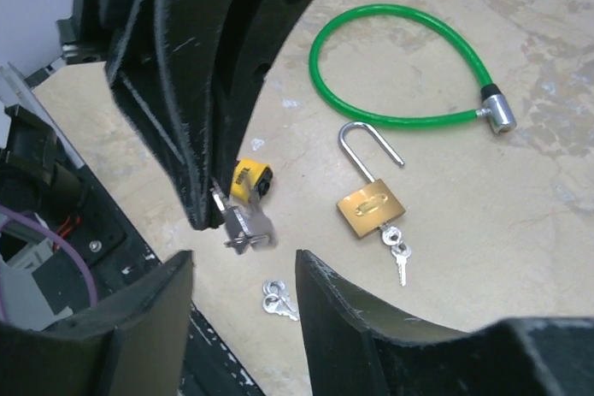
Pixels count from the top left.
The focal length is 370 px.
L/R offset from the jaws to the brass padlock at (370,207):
Right 13 centimeters
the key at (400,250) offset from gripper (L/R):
Right 16 centimeters
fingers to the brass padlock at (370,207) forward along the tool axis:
18 centimeters
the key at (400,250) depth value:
38 centimeters
